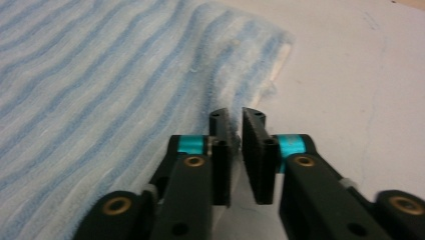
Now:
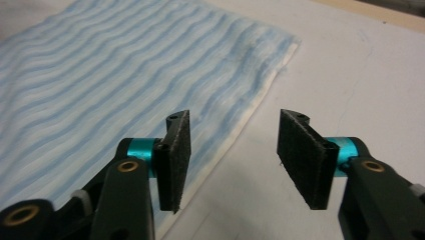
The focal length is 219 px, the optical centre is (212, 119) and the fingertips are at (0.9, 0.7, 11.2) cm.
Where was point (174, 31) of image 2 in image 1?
[109, 29]
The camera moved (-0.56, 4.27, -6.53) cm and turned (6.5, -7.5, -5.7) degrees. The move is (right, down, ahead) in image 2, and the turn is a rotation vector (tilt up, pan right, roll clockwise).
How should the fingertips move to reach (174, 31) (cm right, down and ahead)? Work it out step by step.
Same point in image 1: (109, 29)
Lens distortion: small
Corrected for the turn = (109, 29) rotated by (-6.5, 7.5, 5.7) degrees = (153, 53)
Shift in y = 53 - 31 = 22 px
Pixels from centre = 53 - 119 = -66 px
Depth = (focal length × move down - pixels from centre × move ahead) / shift = (219 × 4.27 - (-66) × (-6.53)) / 22 = (935.13 - 430.98) / 22 = 504.15 / 22 = 22.9 cm
Right of the camera = (x - centre x) × depth / focal length = (174 - 212) × 22.9 / 219 = -4.0 cm
Down from the camera = (y - centre y) × depth / focal length = (31 - 119) × 22.9 / 219 = -9.2 cm
Offset = (right, down, depth) - fingertips = (-4.0, -9.2, 22.9) - (0.9, 0.7, 11.2) = (-4.9, -9.9, 11.7) cm
Between the fingers? no
